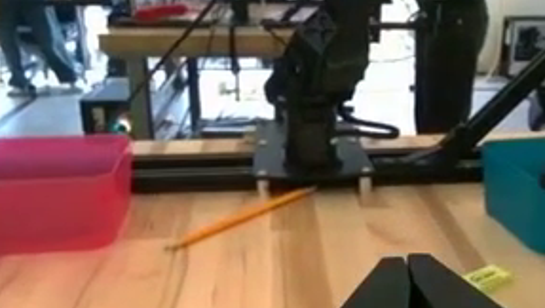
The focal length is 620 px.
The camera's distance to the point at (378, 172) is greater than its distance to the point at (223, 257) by 14.3 centimetres.
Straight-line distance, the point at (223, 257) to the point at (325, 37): 23.5 centimetres.
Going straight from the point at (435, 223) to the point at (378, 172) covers 11.1 centimetres.
